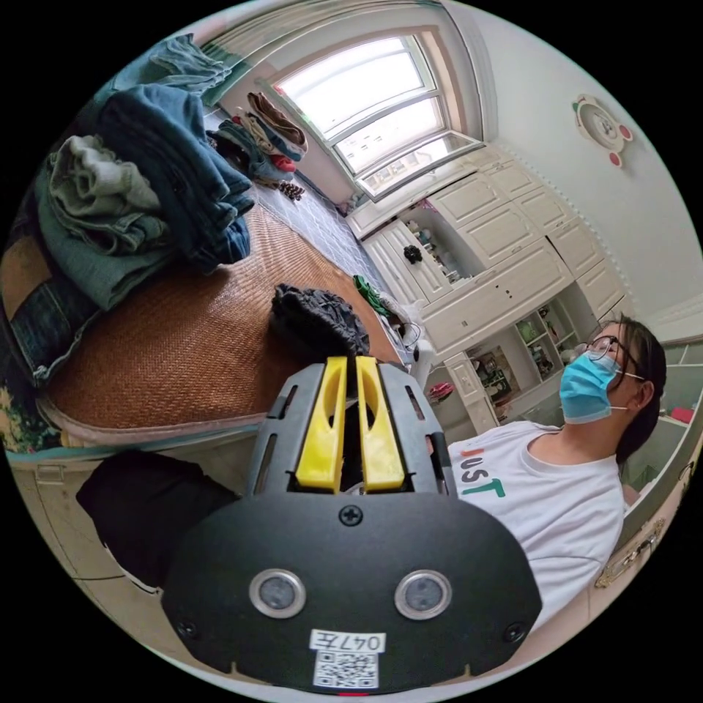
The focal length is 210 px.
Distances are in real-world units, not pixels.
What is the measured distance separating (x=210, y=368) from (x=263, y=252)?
0.404 m

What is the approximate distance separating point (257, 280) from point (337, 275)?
2.460ft

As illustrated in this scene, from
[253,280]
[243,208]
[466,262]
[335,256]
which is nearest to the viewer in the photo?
[243,208]

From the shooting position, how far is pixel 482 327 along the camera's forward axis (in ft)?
6.067

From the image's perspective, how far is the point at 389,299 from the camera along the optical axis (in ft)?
5.524

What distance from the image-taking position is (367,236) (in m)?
2.409

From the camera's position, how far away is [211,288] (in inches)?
11.01

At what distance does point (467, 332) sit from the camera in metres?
1.911

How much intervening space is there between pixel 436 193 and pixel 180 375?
3.037m

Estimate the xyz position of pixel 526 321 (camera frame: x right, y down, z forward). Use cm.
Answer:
(220.8, -44.7, 204.4)

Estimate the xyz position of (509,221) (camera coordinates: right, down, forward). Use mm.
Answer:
(1813, -1564, 1662)

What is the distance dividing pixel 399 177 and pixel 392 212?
676 millimetres

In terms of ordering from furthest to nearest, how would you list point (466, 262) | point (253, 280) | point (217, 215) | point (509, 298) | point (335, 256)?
point (466, 262) > point (509, 298) > point (335, 256) > point (253, 280) > point (217, 215)

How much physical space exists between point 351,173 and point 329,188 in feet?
1.328

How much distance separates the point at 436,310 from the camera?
2042 mm

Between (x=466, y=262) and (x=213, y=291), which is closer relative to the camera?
(x=213, y=291)

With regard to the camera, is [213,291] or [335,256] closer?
[213,291]

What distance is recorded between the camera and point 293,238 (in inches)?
31.22

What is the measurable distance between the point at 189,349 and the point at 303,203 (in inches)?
66.43

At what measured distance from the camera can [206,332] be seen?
245mm

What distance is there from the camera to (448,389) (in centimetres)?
184.4

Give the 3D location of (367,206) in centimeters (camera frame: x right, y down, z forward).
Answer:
(19.1, -205.9, 238.7)
